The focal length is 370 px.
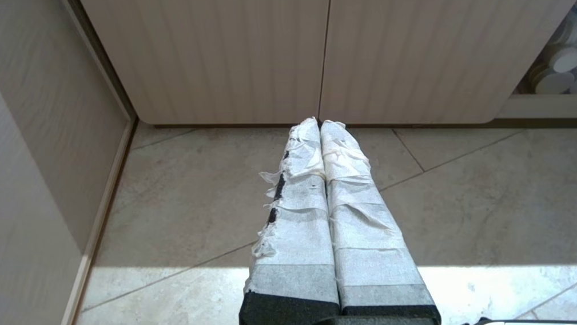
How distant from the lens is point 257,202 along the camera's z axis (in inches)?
33.62

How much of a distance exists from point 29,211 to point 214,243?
33.9 cm

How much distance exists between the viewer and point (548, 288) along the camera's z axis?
0.741 m

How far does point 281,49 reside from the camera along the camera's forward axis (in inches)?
28.51

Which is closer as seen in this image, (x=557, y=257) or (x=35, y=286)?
(x=35, y=286)

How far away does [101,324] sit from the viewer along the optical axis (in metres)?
0.705

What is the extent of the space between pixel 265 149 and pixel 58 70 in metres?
0.469

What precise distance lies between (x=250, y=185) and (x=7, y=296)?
48.5cm

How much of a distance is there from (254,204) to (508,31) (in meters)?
0.616

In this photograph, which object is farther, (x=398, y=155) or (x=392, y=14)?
(x=398, y=155)

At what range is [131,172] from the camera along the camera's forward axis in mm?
897

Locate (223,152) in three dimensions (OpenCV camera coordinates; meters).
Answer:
(-0.163, -0.025, 0.935)

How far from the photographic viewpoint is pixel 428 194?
867 millimetres

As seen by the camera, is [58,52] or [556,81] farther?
[556,81]

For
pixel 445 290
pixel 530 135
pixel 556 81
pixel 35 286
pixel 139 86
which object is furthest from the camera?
pixel 530 135

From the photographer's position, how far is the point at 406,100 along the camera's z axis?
0.851 meters

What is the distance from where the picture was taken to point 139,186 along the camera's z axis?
2.867 feet

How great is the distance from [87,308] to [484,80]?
3.060 ft

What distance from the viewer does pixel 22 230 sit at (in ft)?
1.901

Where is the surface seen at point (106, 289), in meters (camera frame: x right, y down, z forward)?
(-0.362, 0.252, 0.741)

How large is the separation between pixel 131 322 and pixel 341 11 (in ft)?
2.267

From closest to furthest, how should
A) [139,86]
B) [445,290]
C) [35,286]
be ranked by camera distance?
[35,286]
[445,290]
[139,86]

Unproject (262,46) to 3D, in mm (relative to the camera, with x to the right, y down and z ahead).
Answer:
(-49, -223, 716)
